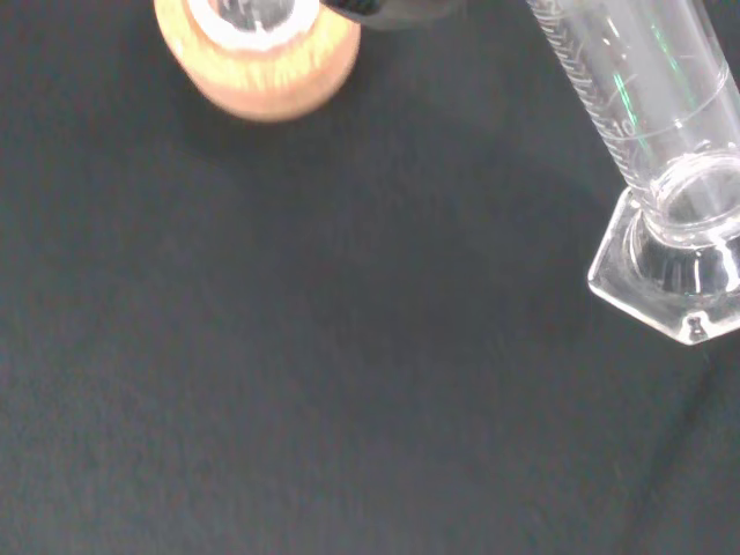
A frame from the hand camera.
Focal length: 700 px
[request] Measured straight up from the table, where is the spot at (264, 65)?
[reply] 1.2 inches
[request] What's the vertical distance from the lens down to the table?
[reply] 11.6 inches
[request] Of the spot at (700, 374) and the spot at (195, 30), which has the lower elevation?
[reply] The spot at (700, 374)
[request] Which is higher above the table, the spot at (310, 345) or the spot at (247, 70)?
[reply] The spot at (247, 70)
